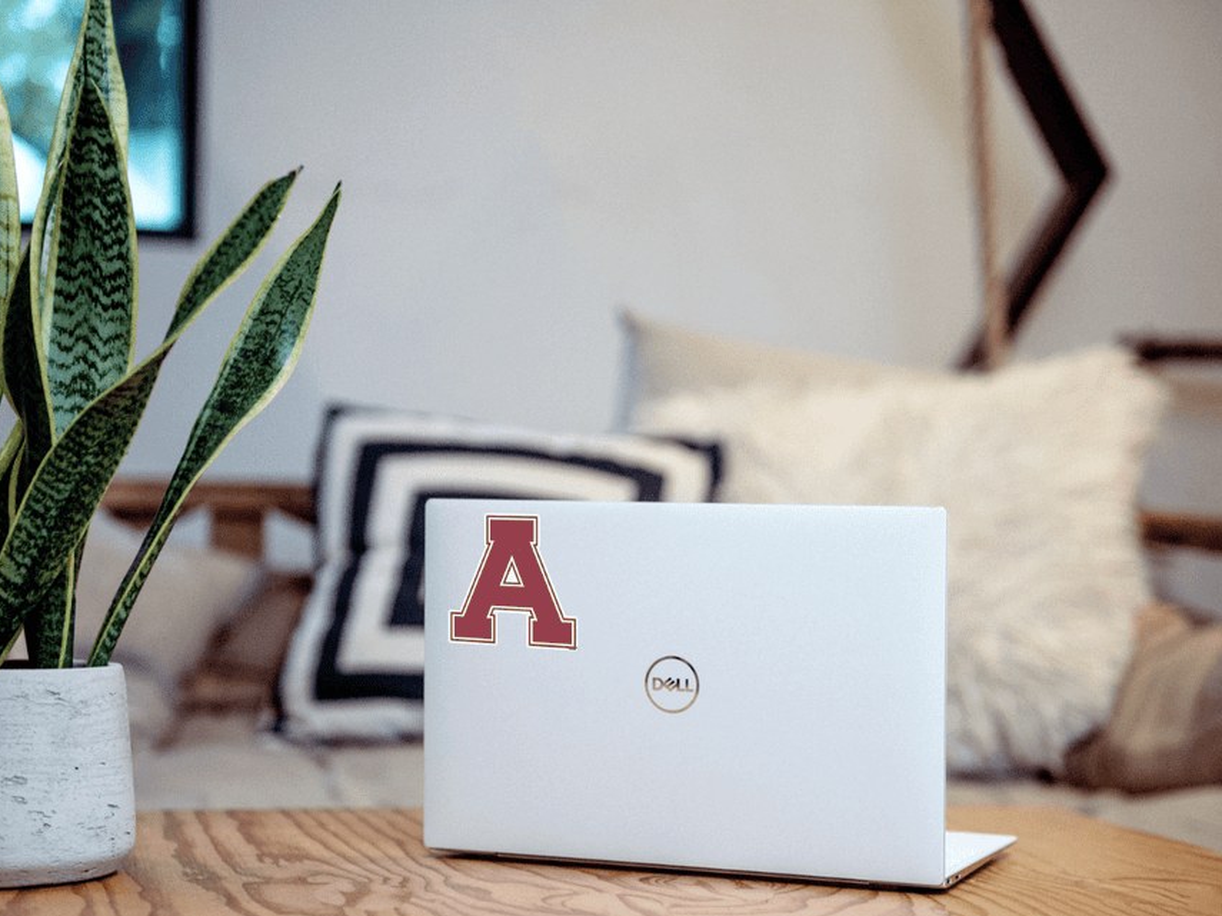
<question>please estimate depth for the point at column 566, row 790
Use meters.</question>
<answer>1.060 meters.</answer>
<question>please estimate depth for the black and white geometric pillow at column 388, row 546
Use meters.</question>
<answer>1.814 meters.</answer>
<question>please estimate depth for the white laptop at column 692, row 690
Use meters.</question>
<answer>1.032 meters.</answer>
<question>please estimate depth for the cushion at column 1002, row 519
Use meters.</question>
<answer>1.828 meters.</answer>
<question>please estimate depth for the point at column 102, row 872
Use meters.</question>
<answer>1.008 meters.</answer>
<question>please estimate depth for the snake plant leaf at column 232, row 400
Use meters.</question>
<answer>1.046 meters.</answer>
